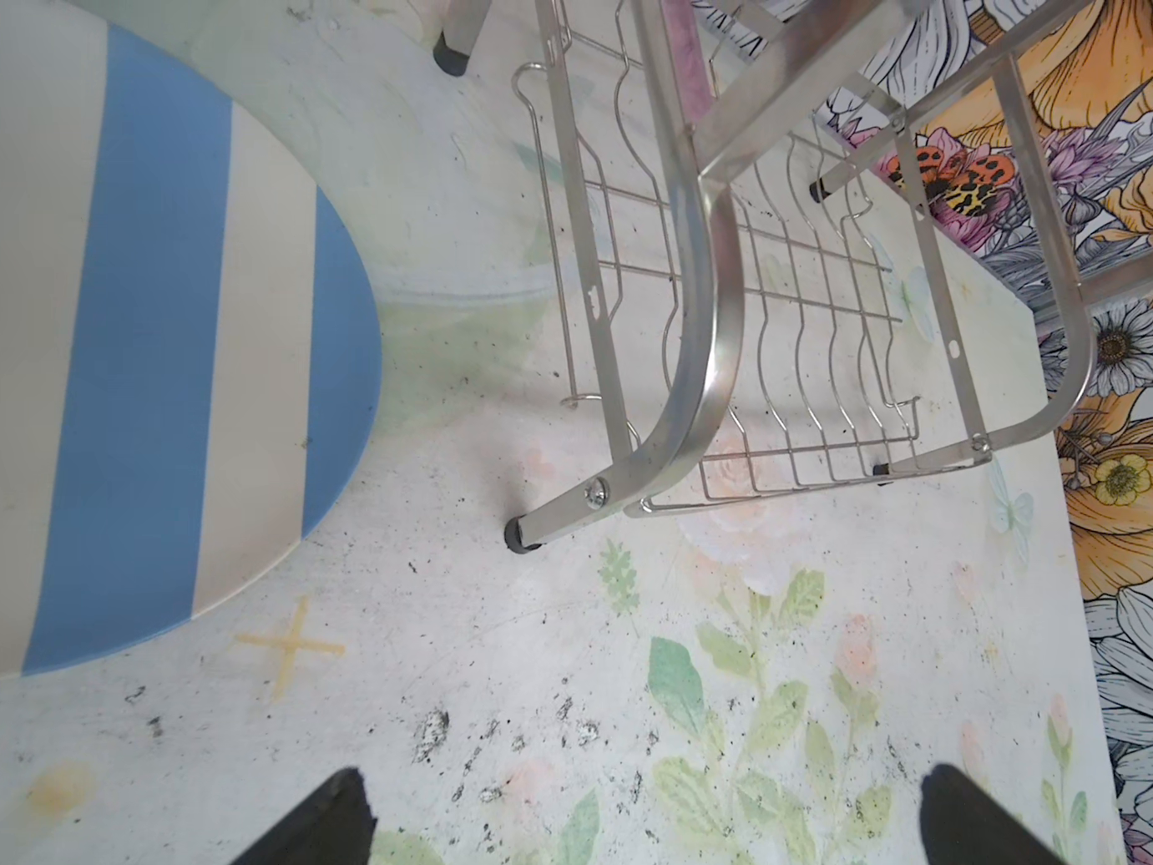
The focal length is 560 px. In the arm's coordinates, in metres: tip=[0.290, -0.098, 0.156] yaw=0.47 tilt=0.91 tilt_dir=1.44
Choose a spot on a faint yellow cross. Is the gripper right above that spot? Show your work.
Faint yellow cross: at (287, 644)
Going straight down, the gripper lands at: (417, 708)
Error right in the picture ~ -0.045 m
Error up in the picture ~ 0.023 m
Picture right, in the arm's axes = (cos(yaw), sin(yaw)) = (cos(0.47), sin(0.47)) = (0.892, 0.453)
Picture up, in the arm's axes = (-sin(yaw), cos(yaw)) = (-0.453, 0.892)
Move = error right * picture right + error up * picture up = -0.045 * (0.892, 0.453) + 0.023 * (-0.453, 0.892) = (-0.051, 0.000) m
New position = tip + move = (0.290, -0.098) + (-0.051, 0.000) = (0.239, -0.098) m
Distance to move = sqrt((-0.051)**2 + 0.000**2) = 0.051 m
Lined up (within 0.02 m)? 0.051 >= 0.02, so no
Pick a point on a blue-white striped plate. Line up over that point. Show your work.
Blue-white striped plate: at (126, 325)
Going straight down, the gripper lands at: (417, 708)
Error right in the picture ~ -0.103 m
Error up in the picture ~ 0.120 m
Picture right, in the arm's axes = (cos(yaw), sin(yaw)) = (cos(0.47), sin(0.47)) = (0.892, 0.453)
Picture up, in the arm's axes = (-sin(yaw), cos(yaw)) = (-0.453, 0.892)
Move = error right * picture right + error up * picture up = -0.103 * (0.892, 0.453) + 0.120 * (-0.453, 0.892) = (-0.146, 0.060) m
New position = tip + move = (0.290, -0.098) + (-0.146, 0.060) = (0.144, -0.038) m
Distance to move = sqrt((-0.146)**2 + 0.060**2) = 0.158 m
Lined up to begin with (within 0.02 m)? 0.158 >= 0.02, so no
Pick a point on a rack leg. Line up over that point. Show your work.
Rack leg: at (448, 53)
Going straight down, the gripper lands at: (417, 708)
Error right in the picture ~ -0.012 m (as if seen from straight overhead; perspective puts the point's pixel right of the landing spot)
Error up in the picture ~ 0.285 m
Picture right, in the arm's axes = (cos(yaw), sin(yaw)) = (cos(0.47), sin(0.47)) = (0.892, 0.453)
Picture up, in the arm's axes = (-sin(yaw), cos(yaw)) = (-0.453, 0.892)
Move = error right * picture right + error up * picture up = -0.012 * (0.892, 0.453) + 0.285 * (-0.453, 0.892) = (-0.140, 0.249) m
New position = tip + move = (0.290, -0.098) + (-0.140, 0.249) = (0.150, 0.151) m
Distance to move = sqrt((-0.140)**2 + 0.249**2) = 0.286 m
Lined up to begin with (within 0.02 m)? 0.286 >= 0.02, so no
